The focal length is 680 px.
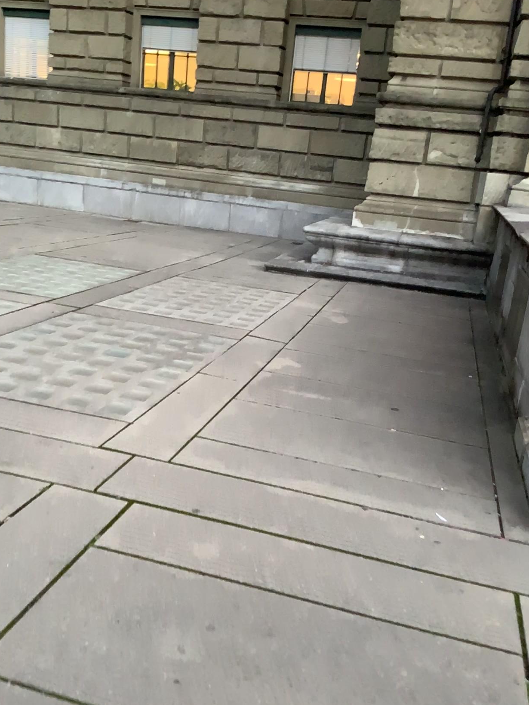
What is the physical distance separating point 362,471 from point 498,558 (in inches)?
35.8

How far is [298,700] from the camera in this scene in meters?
2.12

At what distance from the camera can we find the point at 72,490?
10.5ft

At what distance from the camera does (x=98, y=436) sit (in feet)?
12.5

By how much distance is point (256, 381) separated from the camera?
16.3ft

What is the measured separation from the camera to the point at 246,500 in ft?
10.8

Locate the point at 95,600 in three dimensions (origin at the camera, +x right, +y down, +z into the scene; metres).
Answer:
(-0.61, 0.89, 2.45)

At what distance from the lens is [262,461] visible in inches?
147

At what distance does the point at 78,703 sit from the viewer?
200cm

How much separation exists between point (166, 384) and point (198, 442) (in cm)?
95

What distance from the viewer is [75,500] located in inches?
122

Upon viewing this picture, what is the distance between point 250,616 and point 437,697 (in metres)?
0.68

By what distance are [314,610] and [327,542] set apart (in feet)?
1.59

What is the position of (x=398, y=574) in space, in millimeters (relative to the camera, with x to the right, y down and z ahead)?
(551, 916, 2829)

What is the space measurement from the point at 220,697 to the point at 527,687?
101 centimetres

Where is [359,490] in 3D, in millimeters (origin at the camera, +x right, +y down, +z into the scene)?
(489, 712, 3524)

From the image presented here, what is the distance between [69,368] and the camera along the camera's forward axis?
4.84 meters
